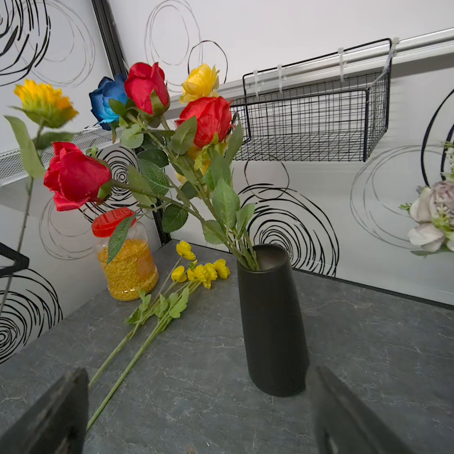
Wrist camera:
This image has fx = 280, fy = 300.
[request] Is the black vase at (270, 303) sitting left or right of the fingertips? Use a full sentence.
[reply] Measured against the claw, the black vase at (270, 303) lies right.
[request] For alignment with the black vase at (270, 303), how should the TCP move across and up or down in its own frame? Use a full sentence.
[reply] To line the gripper up with the black vase at (270, 303) in its own frame, it should move 3.7 inches to the right and 6.9 inches down.
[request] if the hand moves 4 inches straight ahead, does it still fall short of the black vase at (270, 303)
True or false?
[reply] true
